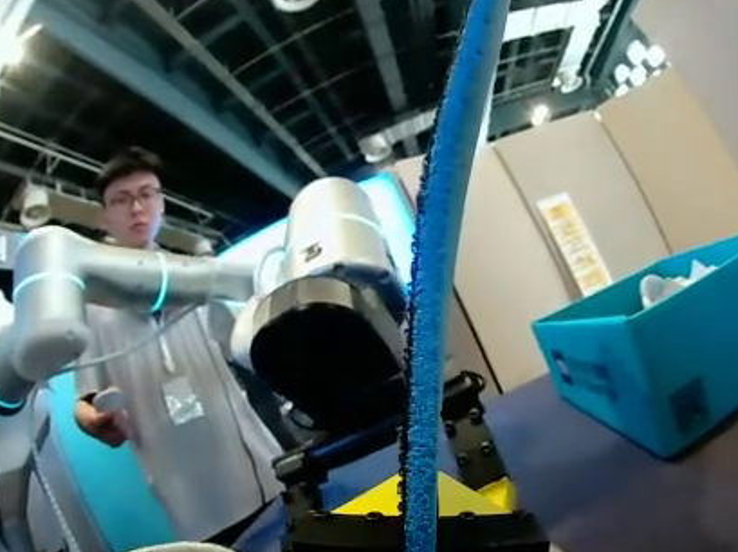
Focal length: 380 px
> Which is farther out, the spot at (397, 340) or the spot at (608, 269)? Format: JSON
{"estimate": "spot at (608, 269)"}
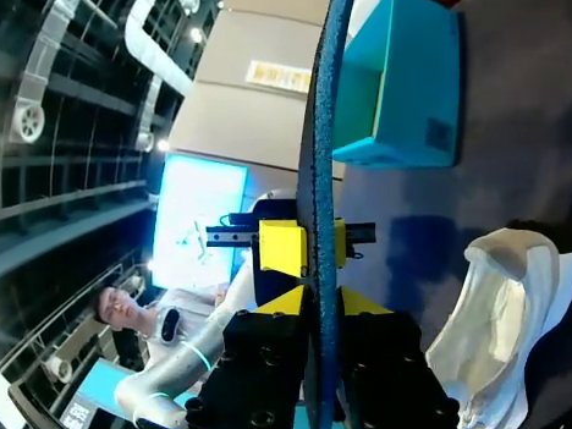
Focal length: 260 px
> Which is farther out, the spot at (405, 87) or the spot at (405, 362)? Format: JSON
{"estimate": "spot at (405, 87)"}
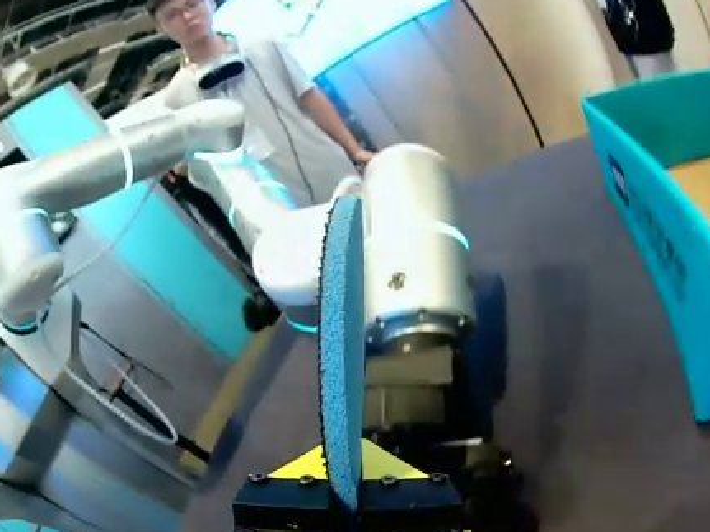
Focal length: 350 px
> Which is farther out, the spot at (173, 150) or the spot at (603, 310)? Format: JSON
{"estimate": "spot at (173, 150)"}
